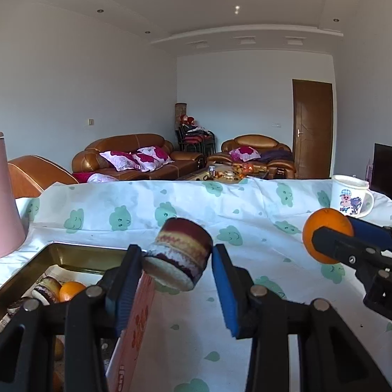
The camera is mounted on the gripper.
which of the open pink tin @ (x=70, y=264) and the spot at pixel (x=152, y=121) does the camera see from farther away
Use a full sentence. Comparing the open pink tin @ (x=70, y=264) with the spot at pixel (x=152, y=121), the object at greater depth is the spot at pixel (x=152, y=121).
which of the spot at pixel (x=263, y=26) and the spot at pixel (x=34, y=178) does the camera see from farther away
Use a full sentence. Comparing the spot at pixel (x=263, y=26) with the spot at pixel (x=34, y=178), the object at greater depth is the spot at pixel (x=263, y=26).
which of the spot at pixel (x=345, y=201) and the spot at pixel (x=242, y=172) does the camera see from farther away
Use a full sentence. Comparing the spot at pixel (x=345, y=201) with the spot at pixel (x=242, y=172), the object at greater depth is the spot at pixel (x=242, y=172).
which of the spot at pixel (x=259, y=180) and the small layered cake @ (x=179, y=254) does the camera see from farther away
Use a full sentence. Comparing the spot at pixel (x=259, y=180) with the small layered cake @ (x=179, y=254), the object at greater depth is the spot at pixel (x=259, y=180).
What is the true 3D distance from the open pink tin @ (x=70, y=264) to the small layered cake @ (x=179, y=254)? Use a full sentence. Taking depth into account, the open pink tin @ (x=70, y=264) and the small layered cake @ (x=179, y=254) are 23.7 centimeters apart.
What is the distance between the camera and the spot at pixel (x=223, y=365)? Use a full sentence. The range from the camera to the spot at pixel (x=223, y=365) is 14.4 centimeters.
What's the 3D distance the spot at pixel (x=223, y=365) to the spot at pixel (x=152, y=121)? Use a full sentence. The 3D distance between the spot at pixel (x=223, y=365) and the spot at pixel (x=152, y=121) comes to 417.3 centimeters.
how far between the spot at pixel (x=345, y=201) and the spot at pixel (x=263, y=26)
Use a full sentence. From the spot at pixel (x=345, y=201) to the spot at pixel (x=263, y=26) it is 390.3 centimeters.
